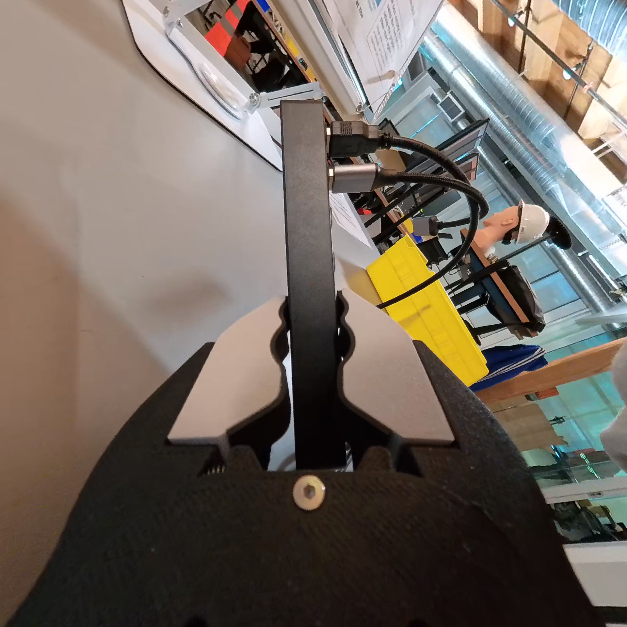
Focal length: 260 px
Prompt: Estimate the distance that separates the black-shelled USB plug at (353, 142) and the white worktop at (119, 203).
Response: They're about 0.135 m apart.

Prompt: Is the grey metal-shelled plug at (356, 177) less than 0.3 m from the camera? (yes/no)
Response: Yes.

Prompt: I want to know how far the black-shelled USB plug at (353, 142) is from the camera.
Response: It's roughly 0.130 m from the lens.

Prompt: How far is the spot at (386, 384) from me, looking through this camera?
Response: Its depth is about 0.078 m.

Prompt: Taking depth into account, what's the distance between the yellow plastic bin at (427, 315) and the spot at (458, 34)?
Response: About 6.562 m.

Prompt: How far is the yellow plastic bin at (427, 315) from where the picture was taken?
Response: The depth is 0.471 m.

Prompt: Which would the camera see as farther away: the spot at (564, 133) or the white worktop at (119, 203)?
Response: That would be the spot at (564, 133).

